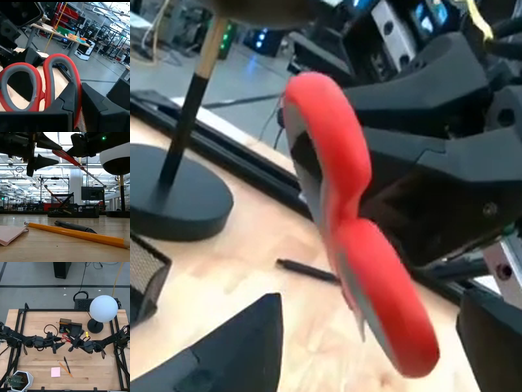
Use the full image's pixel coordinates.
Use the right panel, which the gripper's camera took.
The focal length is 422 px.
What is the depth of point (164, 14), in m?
4.016
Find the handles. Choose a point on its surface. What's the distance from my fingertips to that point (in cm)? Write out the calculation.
Where the fingertips would meet: pixel (369, 305), depth ≈ 11.0 cm
Handles: pixel (354, 215), depth ≈ 9.1 cm
Forward = object depth − fingertip depth = 9.1 − 11.0 = -1.9 cm
Right of the fingertips ≈ -0.5 cm
Down from the fingertips ≈ -2.2 cm
Total distance = √(forward² + right² + down²) = √((-1.9)² + (-0.5)² + (-2.2)²) = 2.9 cm
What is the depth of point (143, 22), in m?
3.818
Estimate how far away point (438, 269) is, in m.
0.583
